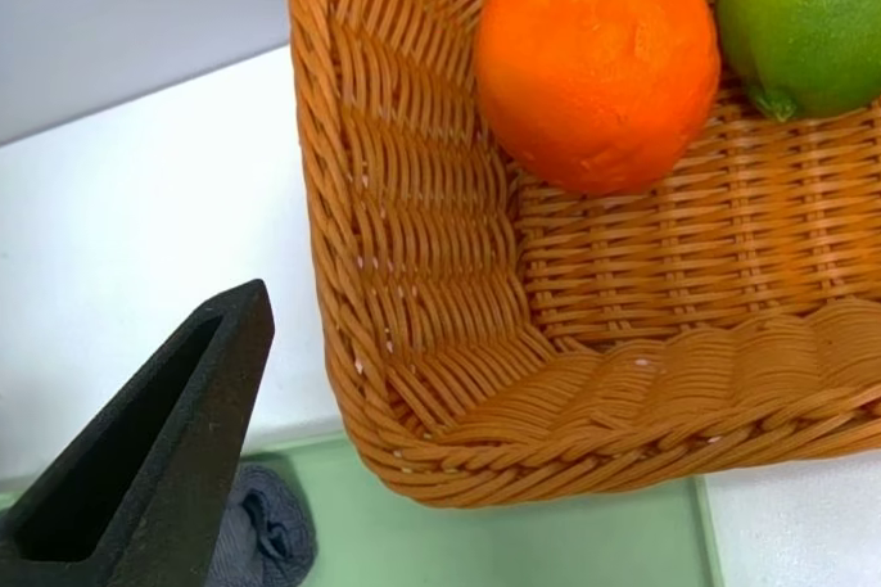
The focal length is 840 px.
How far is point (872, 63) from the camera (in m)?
0.23
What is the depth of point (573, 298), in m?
0.28
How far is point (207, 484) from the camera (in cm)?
9.5
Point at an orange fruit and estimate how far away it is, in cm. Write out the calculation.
Pixel: (595, 45)
Opposite edges: (474, 59), (718, 59)
Size in pixels = 718 − 474 = 244 px
True size ≈ 6.8 cm
Distance from the camera = focal length × true size / size in pixels = 840 × 6.8 / 244 = 23.4 cm
